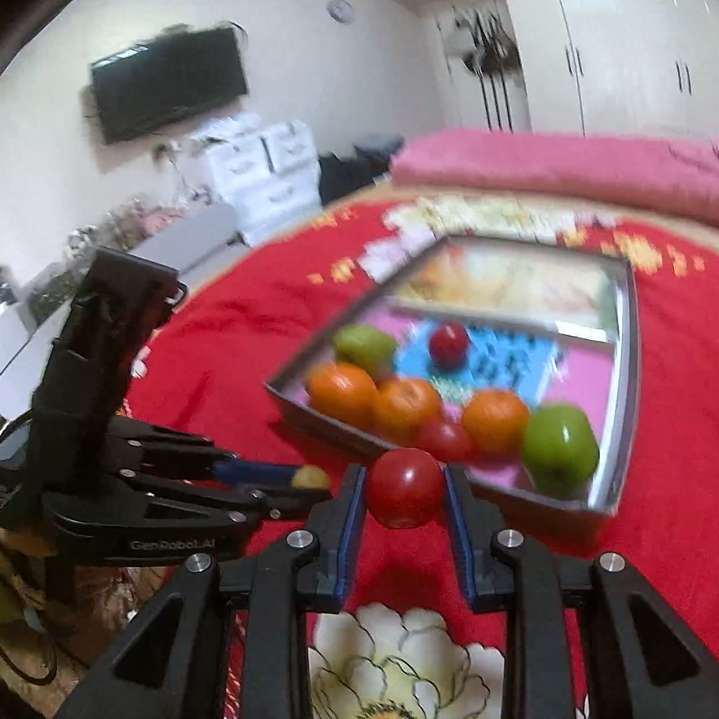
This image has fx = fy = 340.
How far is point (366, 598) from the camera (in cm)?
14.3
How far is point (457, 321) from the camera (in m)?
0.286
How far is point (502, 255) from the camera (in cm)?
35.8
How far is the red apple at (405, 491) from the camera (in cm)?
11.6
